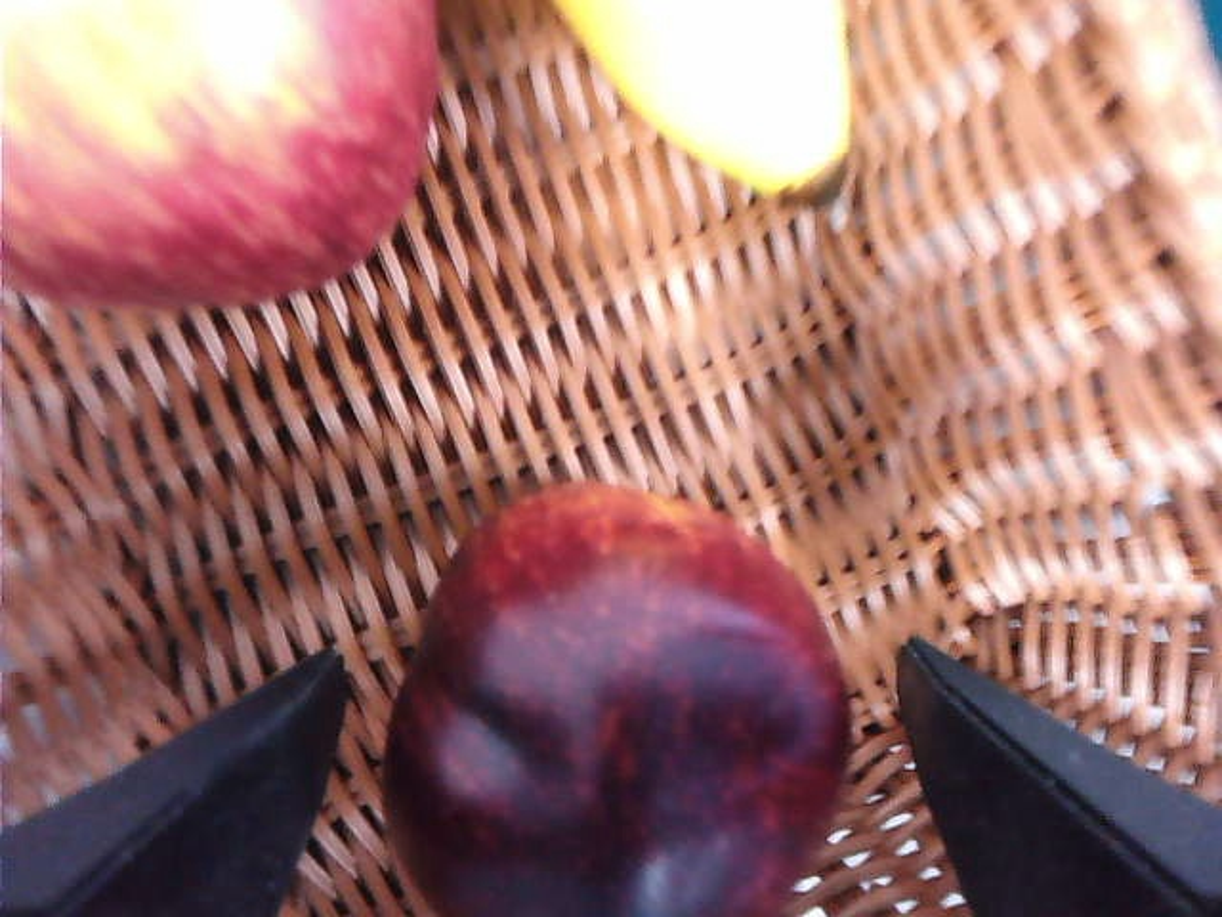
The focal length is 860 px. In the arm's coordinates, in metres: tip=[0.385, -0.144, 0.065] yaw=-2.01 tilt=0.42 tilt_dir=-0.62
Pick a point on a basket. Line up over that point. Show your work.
Basket: pixel (669, 344)
Where the gripper would land: (632, 668)
Gap right in the image ≈ 0.009 m
Gap up in the image ≈ 0.052 m
Image right, in the arm's axes = (cos(yaw), sin(yaw)) = (cos(-2.01), sin(-2.01)) = (-0.425, -0.905)
Image up, in the arm's axes = (-sin(yaw), cos(yaw)) = (0.905, -0.425)
Move = gap right × image right + gap up × image up = 0.009 × (-0.425, -0.905) + 0.052 × (0.905, -0.425) = (0.043, -0.030) m
Goal = tip + move = (0.385, -0.144) + (0.043, -0.030) = (0.428, -0.174) m
Distance to move = √(0.043² + (-0.030)²) = 0.052 m
Lined up before moving (within 0.02 m)? 0.052 ≥ 0.02, so no
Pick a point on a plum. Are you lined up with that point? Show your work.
Plum: pixel (621, 709)
Where the gripper would land: (632, 668)
Gap right in the image ≈ -0.004 m
Gap up in the image ≈ 0.001 m
Image right, in the arm's axes = (cos(yaw), sin(yaw)) = (cos(-2.01), sin(-2.01)) = (-0.425, -0.905)
Image up, in the arm's axes = (-sin(yaw), cos(yaw)) = (0.905, -0.425)
Move = gap right × image right + gap up × image up = -0.004 × (-0.425, -0.905) + 0.001 × (0.905, -0.425) = (0.003, 0.003) m
Goal = tip + move = (0.385, -0.144) + (0.003, 0.003) = (0.388, -0.141) m
Distance to move = √(0.003² + 0.003²) = 0.004 m
Lined up (within 0.02 m)? 0.004 < 0.02, so yes
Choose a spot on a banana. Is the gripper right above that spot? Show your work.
Banana: pixel (736, 79)
Where the gripper would land: (632, 668)
Gap right in the image ≈ 0.014 m
Gap up in the image ≈ 0.083 m
Image right, in the arm's axes = (cos(yaw), sin(yaw)) = (cos(-2.01), sin(-2.01)) = (-0.425, -0.905)
Image up, in the arm's axes = (-sin(yaw), cos(yaw)) = (0.905, -0.425)
Move = gap right × image right + gap up × image up = 0.014 × (-0.425, -0.905) + 0.083 × (0.905, -0.425) = (0.069, -0.048) m
Goal = tip + move = (0.385, -0.144) + (0.069, -0.048) = (0.454, -0.192) m
Distance to move = √(0.069² + (-0.048)²) = 0.084 m
Lined up (within 0.02 m)? 0.084 ≥ 0.02, so no
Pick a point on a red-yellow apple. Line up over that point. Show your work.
Red-yellow apple: pixel (193, 134)
Where the gripper would land: (632, 668)
Gap right in the image ≈ -0.047 m
Gap up in the image ≈ 0.060 m
Image right, in the arm's axes = (cos(yaw), sin(yaw)) = (cos(-2.01), sin(-2.01)) = (-0.425, -0.905)
Image up, in the arm's axes = (-sin(yaw), cos(yaw)) = (0.905, -0.425)
Move = gap right × image right + gap up × image up = -0.047 × (-0.425, -0.905) + 0.060 × (0.905, -0.425) = (0.074, 0.017) m
Goal = tip + move = (0.385, -0.144) + (0.074, 0.017) = (0.459, -0.127) m
Distance to move = √(0.074² + 0.017²) = 0.076 m
Lined up before moving (within 0.02 m)? 0.076 ≥ 0.02, so no
